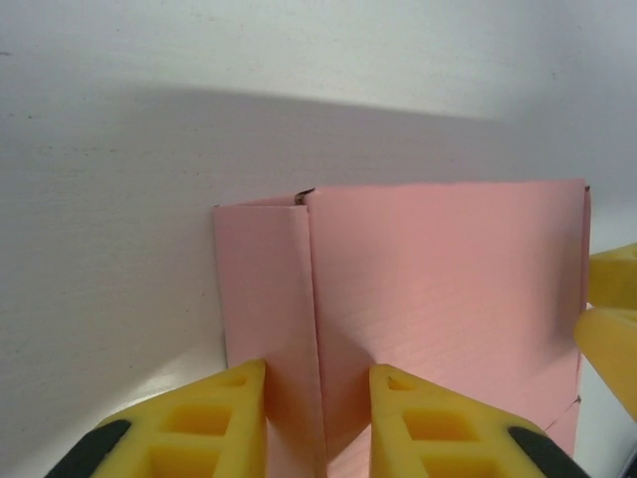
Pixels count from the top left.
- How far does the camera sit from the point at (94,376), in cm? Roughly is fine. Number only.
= 9
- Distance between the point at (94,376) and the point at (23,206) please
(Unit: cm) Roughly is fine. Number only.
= 4
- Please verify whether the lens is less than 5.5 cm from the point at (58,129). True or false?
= False.
